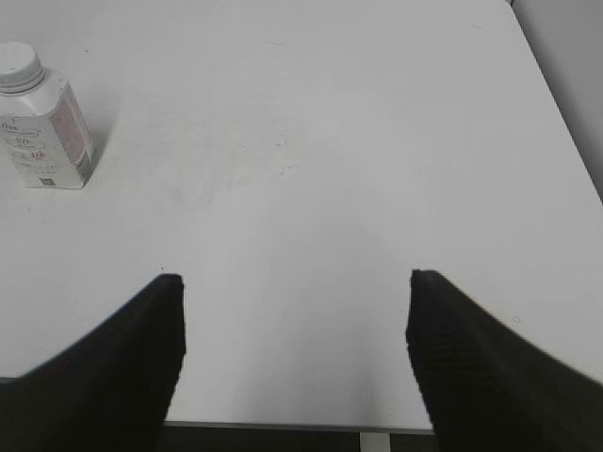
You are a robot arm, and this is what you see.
distance camera to the bottle at (41,132) = 370 millimeters
hand lateral shift for the bottle at (41,132) = left by 199 millimeters
